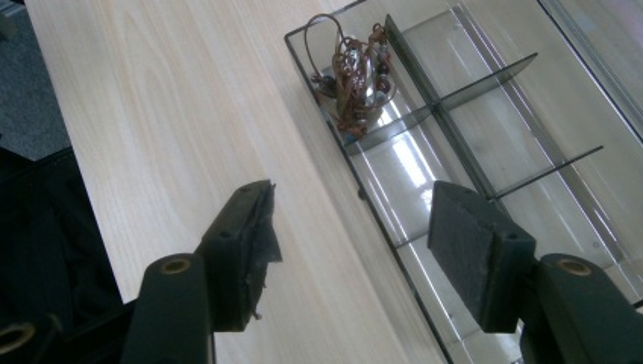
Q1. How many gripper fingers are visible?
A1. Two gripper fingers are visible.

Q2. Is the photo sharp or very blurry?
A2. Fairly sharp, slightly grainy.

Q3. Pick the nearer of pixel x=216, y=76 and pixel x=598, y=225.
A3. pixel x=598, y=225

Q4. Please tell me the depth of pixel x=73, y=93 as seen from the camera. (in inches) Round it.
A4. 9

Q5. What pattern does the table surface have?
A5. It has a light wood-grain pattern.

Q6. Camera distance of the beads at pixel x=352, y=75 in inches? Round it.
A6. 7

